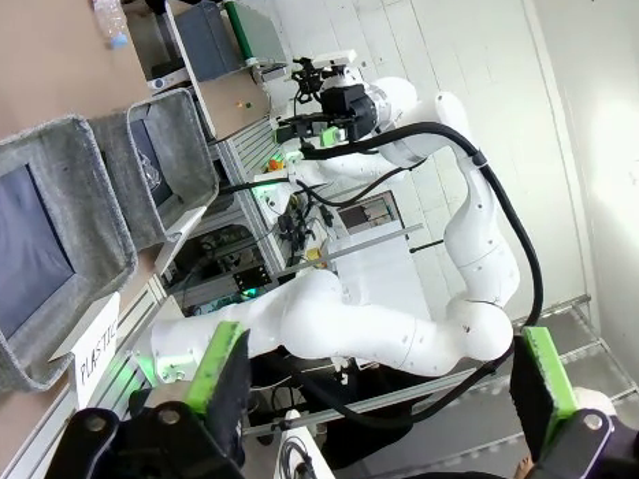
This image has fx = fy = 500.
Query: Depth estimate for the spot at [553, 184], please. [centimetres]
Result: 372.6 cm.
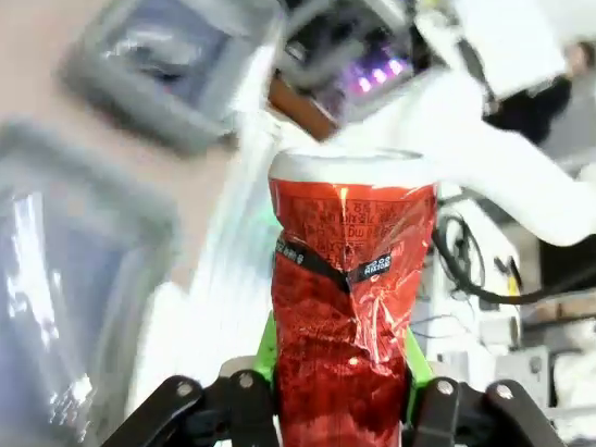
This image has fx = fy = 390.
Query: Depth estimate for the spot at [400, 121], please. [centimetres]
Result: 54.8 cm.
